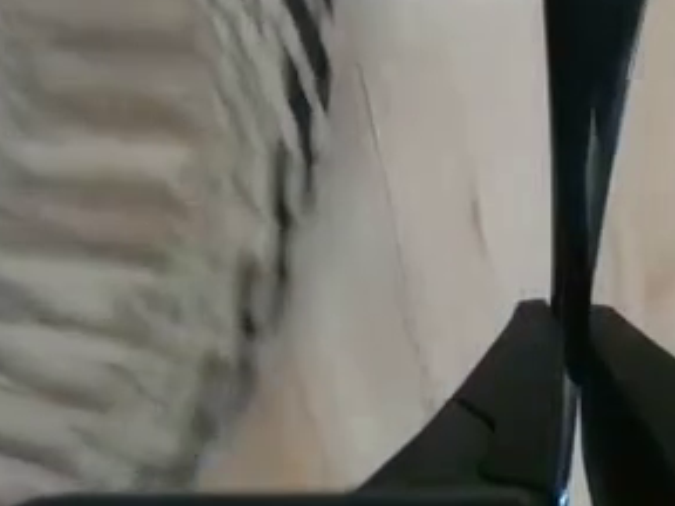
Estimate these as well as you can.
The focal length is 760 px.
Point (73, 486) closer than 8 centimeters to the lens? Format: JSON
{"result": false}

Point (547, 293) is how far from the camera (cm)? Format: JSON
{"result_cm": 18.9}

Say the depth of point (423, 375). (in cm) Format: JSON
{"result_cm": 19.1}

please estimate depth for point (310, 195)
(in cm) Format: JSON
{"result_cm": 17.1}

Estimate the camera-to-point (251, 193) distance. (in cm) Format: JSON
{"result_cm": 16.3}

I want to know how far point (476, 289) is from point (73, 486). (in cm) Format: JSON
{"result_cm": 9.7}

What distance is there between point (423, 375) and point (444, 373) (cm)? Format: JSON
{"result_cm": 0.5}

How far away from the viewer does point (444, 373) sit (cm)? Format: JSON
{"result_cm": 19.2}

